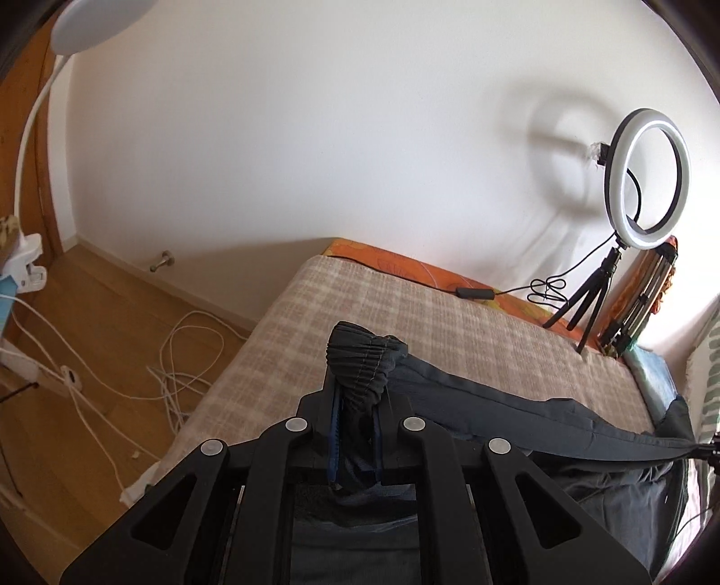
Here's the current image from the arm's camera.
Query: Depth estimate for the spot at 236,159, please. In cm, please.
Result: roughly 46.5 cm
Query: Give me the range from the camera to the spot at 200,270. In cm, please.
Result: roughly 66.0 cm
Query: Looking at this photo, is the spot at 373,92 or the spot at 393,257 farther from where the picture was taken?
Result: the spot at 393,257
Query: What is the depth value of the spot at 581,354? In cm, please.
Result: roughly 38.7 cm
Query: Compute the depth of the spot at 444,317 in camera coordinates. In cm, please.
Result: roughly 37.4 cm
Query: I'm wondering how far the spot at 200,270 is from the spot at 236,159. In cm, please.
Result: roughly 33.4 cm
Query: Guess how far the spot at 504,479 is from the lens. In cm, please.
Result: roughly 4.6 cm
